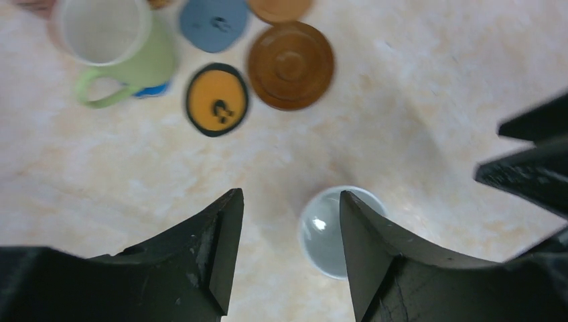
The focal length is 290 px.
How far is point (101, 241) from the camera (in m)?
0.349
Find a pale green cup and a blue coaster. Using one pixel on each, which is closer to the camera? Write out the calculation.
Pale green cup: pixel (117, 38), depth ≈ 29.7 cm
Blue coaster: pixel (214, 19), depth ≈ 36.2 cm
Compare the depths: 29.7 < 36.2
Closer: pale green cup
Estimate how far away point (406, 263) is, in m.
0.063
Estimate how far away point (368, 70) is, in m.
0.362
